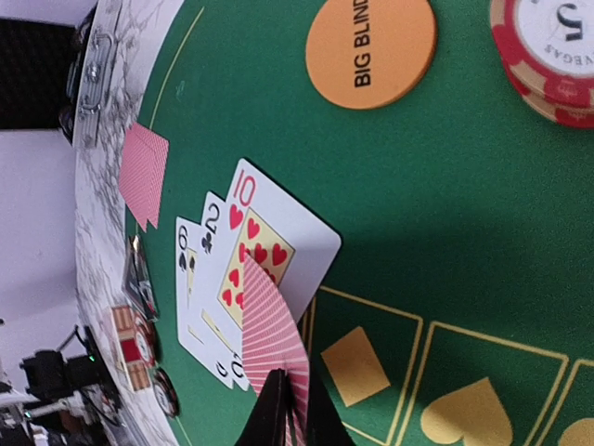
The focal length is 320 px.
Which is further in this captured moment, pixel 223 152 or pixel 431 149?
pixel 223 152

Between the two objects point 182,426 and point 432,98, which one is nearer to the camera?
point 432,98

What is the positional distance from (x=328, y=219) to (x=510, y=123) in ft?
0.217

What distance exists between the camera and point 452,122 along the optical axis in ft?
0.253

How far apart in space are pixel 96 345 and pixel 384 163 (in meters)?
0.620

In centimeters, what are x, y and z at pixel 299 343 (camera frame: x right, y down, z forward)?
(0.3, 3.6, 9.0)

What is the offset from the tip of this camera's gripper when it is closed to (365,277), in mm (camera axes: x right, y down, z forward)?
(23, -34, 7)

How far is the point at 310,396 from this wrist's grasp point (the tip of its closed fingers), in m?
0.020

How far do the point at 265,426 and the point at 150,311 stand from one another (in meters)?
0.193

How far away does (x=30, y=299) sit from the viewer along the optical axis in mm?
550

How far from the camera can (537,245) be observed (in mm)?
63

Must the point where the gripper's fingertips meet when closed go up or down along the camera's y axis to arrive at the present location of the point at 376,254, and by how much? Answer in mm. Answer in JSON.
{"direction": "up", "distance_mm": 41}

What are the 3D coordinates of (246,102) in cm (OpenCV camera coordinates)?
(-1.9, -5.3, 13.7)

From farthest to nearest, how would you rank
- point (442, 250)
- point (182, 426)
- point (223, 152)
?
1. point (182, 426)
2. point (223, 152)
3. point (442, 250)

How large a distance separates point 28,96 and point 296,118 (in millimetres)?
579

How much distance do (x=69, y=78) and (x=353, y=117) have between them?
0.566 metres

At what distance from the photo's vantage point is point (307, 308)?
0.388 ft

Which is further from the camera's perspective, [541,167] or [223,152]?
[223,152]

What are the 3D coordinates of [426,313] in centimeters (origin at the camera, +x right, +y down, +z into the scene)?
(4.0, 2.7, 8.6)

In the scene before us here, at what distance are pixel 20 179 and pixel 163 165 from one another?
0.525 metres

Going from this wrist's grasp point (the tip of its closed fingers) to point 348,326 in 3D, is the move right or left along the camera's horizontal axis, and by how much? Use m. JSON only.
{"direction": "right", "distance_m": 0.019}

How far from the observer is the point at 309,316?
118mm

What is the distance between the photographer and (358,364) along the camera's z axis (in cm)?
10.3

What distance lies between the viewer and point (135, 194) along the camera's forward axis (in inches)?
9.61

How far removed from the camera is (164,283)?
211 mm

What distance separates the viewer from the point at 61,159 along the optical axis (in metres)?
0.527

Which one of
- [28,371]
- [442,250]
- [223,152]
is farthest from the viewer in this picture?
[28,371]
